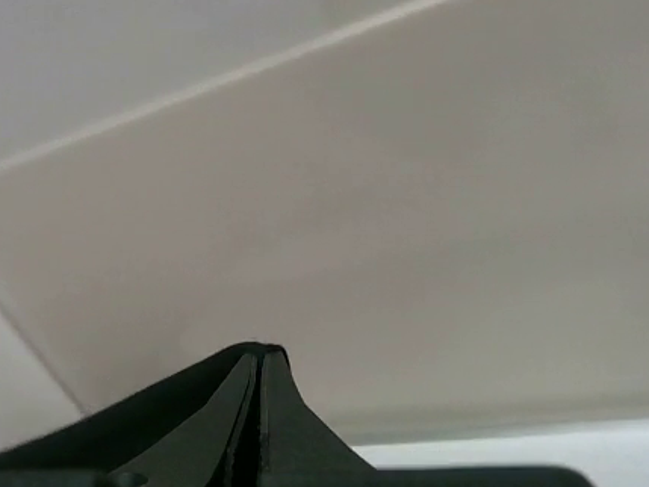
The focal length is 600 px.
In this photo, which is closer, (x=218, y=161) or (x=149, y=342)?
(x=218, y=161)

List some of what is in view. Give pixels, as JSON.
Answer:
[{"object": "clothes", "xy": [144, 412]}]

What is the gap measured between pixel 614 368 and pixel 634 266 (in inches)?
5.88

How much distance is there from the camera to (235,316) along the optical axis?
2.578 ft

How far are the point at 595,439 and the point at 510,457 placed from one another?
0.331ft

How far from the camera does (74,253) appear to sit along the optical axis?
0.78m

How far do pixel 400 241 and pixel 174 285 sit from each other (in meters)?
0.31

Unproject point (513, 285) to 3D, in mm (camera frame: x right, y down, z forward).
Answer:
(206, 46, 665)

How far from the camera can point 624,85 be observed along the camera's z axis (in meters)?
0.52

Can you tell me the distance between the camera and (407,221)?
64.4 cm

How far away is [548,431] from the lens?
0.75m

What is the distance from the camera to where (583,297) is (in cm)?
65.6

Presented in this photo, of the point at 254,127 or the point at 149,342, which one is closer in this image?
the point at 254,127

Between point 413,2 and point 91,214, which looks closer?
point 413,2

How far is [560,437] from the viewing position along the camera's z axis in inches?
29.06

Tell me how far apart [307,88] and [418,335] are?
0.33m

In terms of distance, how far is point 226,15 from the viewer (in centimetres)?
55.7

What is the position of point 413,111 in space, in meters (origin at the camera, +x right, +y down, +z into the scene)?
(0.082, -0.122, 0.572)
